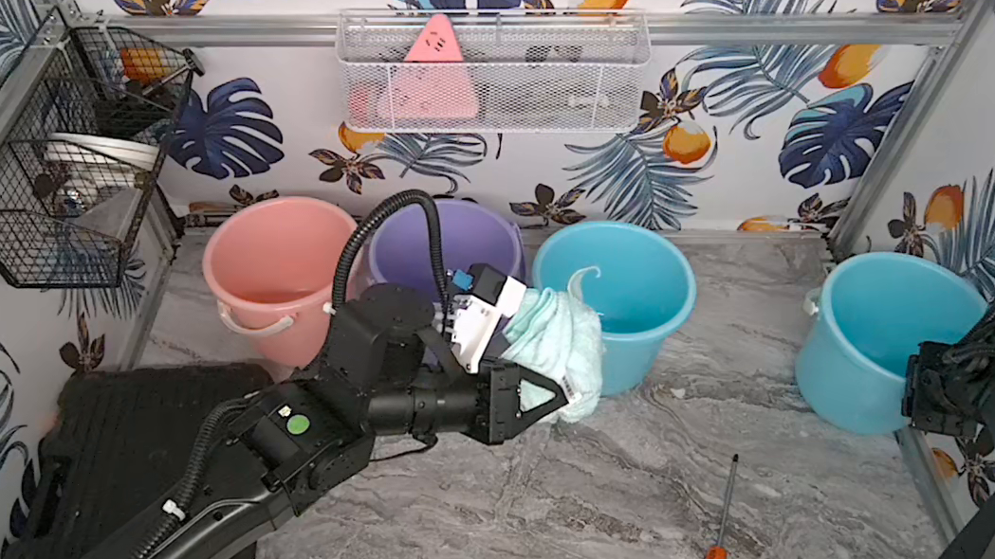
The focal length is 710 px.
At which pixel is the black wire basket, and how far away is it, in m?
(55, 186), 0.848 m
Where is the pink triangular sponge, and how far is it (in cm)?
(432, 81), 92.4 cm
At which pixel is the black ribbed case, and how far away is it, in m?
(113, 444), 0.896 m
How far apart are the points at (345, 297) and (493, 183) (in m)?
0.733
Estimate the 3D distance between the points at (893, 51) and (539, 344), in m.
0.773
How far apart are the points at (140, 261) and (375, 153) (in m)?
0.446
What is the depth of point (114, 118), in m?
0.960
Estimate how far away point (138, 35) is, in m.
0.939
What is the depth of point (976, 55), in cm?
95.8
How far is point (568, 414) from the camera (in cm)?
64.5
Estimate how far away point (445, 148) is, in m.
1.134
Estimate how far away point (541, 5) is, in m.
0.939
